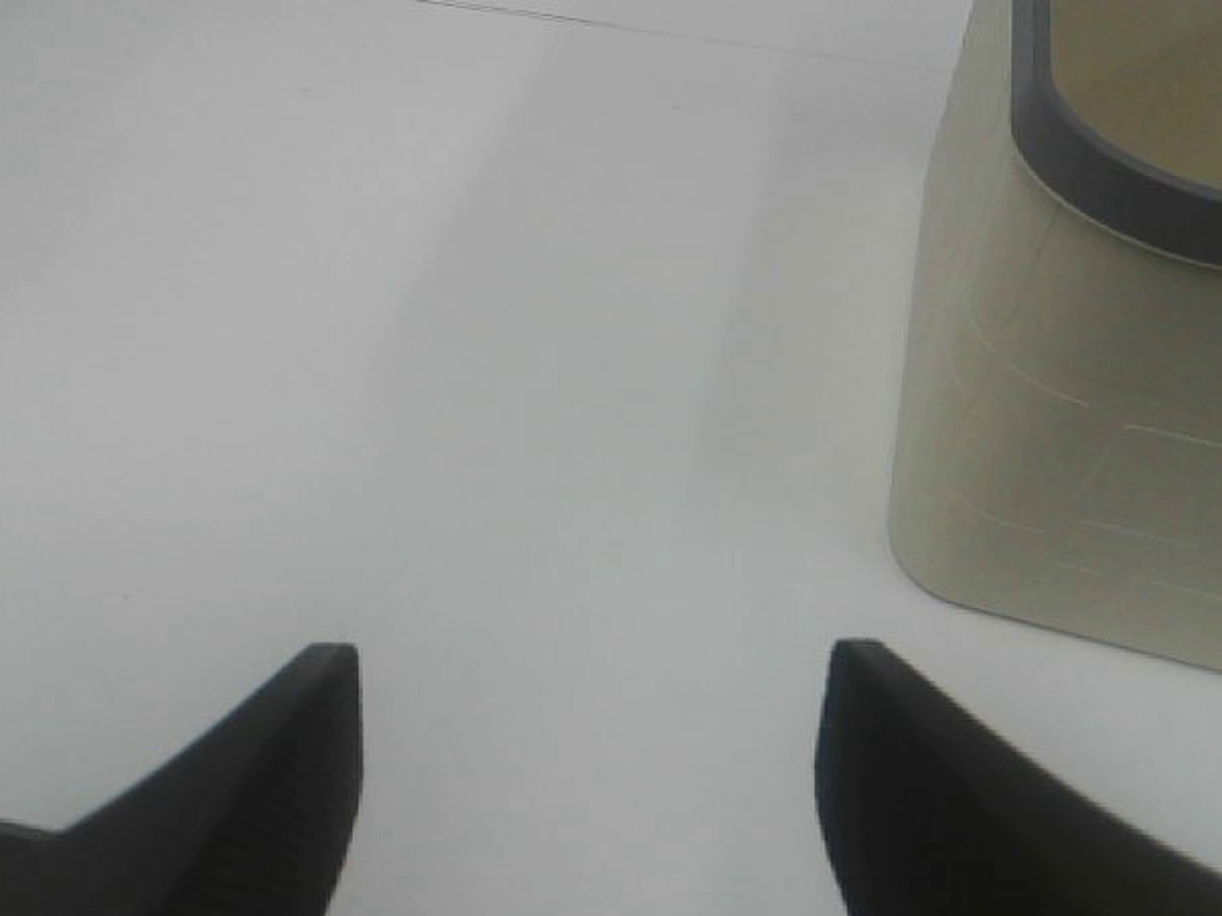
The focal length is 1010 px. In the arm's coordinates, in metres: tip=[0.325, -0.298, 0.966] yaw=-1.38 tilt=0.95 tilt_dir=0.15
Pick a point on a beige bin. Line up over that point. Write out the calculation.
Beige bin: pixel (1077, 406)
Spot straight below the gripper: below the picture
Gap right in the picture: about 0.157 m
Gap up in the picture: about 0.140 m
Picture right, in the arm's axes = (cos(yaw), sin(yaw)) = (cos(-1.38), sin(-1.38)) = (0.190, -0.982)
Picture up, in the arm's axes = (-sin(yaw), cos(yaw)) = (0.982, 0.190)
Move = gap right * picture right + gap up * picture up = 0.157 * (0.190, -0.982) + 0.140 * (0.982, 0.190) = (0.167, -0.128) m
Goal = tip + move = (0.325, -0.298) + (0.167, -0.128) = (0.492, -0.426) m
Length of the move = sqrt(0.167^2 + (-0.128)^2) = 0.210 m
Lined up to begin with (within 0.02 m)? 0.210 >= 0.02, so no
